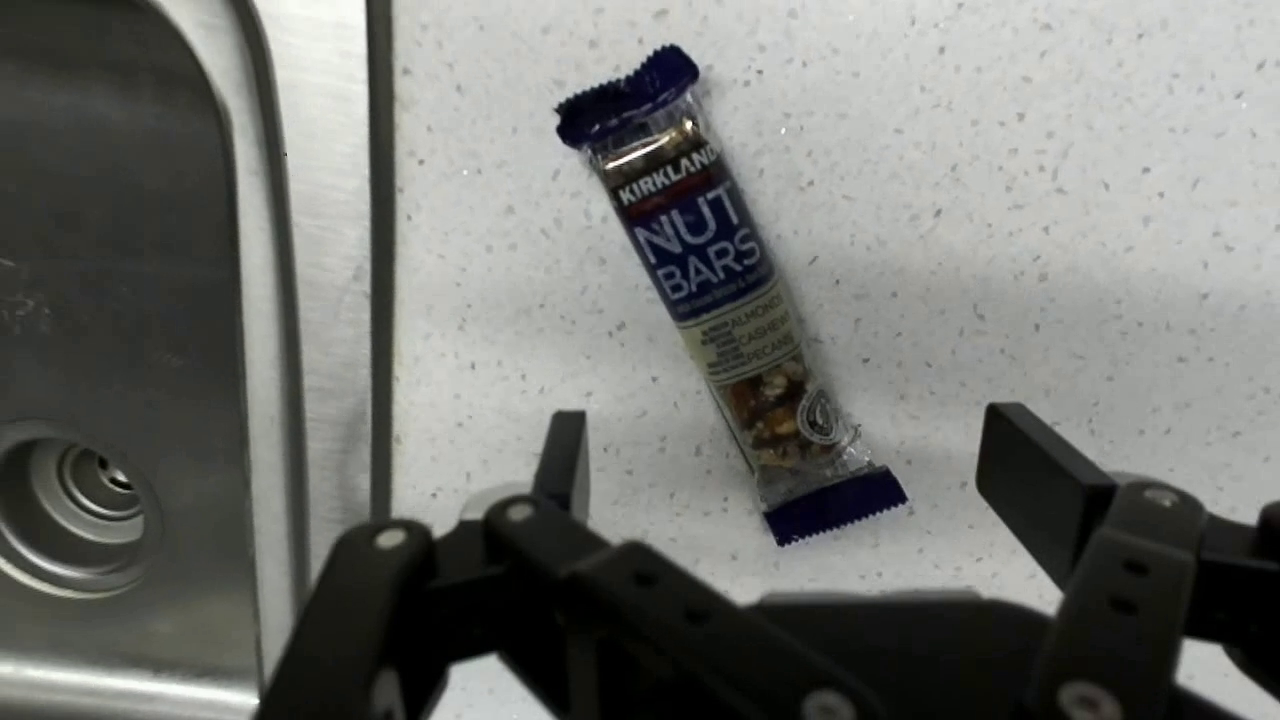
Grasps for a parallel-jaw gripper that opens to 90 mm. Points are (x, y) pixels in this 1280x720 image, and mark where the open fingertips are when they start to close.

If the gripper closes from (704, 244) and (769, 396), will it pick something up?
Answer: No

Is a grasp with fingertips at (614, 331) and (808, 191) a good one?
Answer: Yes

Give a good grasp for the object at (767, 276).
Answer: [[659, 362], [820, 282]]

